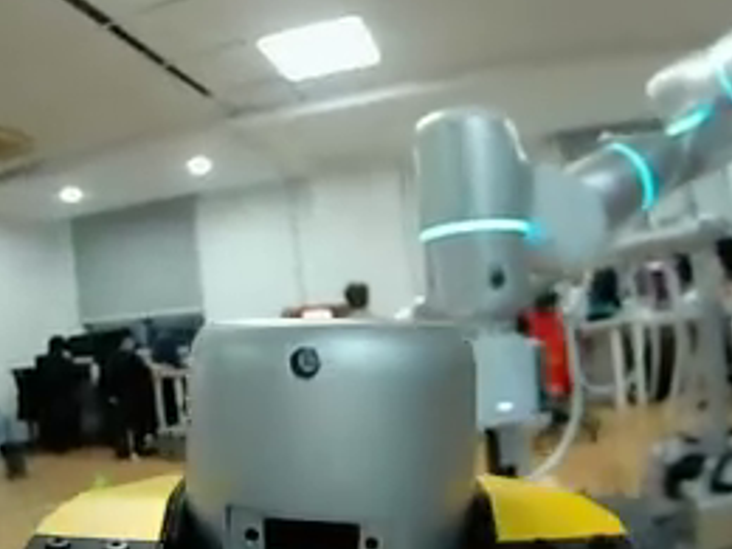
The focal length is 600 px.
Work out how far the spot at pixel 38,468 is from the camera's viewpoint.
Answer: ~420 centimeters
What's the distance from my viewpoint to the spot at pixel 32,299?
Answer: ~548 centimeters
What's the distance to the spot at pixel 716,451 from the camera position?
Answer: ~191 centimeters
What is the depth value of the spot at pixel 29,88?
Answer: ~307 centimeters
